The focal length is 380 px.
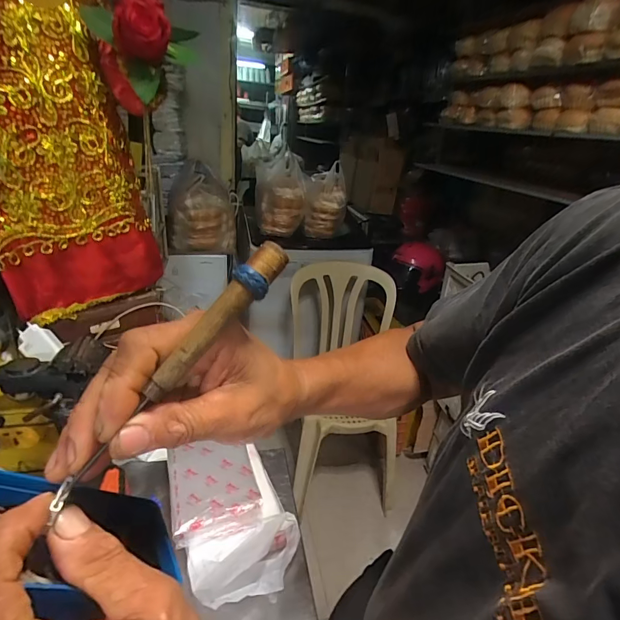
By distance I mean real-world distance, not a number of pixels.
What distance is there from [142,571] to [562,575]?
0.189 metres

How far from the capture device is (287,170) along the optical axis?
157.3cm

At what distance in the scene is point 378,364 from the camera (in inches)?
13.43

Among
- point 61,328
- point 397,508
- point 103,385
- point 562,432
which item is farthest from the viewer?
point 397,508

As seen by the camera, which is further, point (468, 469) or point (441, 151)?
point (441, 151)

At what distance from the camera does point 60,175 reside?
58.8 cm

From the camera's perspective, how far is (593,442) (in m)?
0.178

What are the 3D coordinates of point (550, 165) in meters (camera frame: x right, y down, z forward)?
(0.674, -0.405, 1.063)

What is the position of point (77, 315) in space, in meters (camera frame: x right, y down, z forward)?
(-0.403, 0.009, 0.657)

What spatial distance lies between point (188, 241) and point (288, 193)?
0.462m

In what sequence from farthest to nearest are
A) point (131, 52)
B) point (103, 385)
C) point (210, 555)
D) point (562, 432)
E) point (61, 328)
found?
point (61, 328)
point (131, 52)
point (210, 555)
point (562, 432)
point (103, 385)

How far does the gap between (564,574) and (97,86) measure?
77.6 cm

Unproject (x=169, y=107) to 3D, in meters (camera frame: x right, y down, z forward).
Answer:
(-0.672, -0.969, 1.815)

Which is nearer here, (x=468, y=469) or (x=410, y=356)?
(x=468, y=469)

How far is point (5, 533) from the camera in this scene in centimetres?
14.4

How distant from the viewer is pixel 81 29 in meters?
0.571

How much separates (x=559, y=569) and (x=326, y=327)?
157.8 cm

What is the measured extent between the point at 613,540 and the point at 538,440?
0.056 meters

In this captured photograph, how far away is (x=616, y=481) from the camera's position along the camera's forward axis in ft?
0.534

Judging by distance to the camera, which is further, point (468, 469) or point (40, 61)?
point (40, 61)

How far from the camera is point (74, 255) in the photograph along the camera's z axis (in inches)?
25.40

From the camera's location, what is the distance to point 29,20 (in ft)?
1.748

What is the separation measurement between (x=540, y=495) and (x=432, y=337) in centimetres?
15.8
